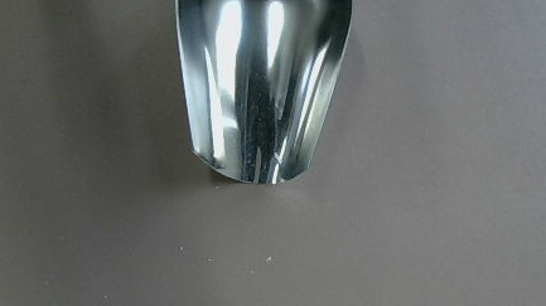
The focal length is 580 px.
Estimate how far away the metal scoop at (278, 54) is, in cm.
32.2
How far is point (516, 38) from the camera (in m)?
0.362
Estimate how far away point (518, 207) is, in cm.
36.3
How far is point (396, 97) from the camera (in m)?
0.360
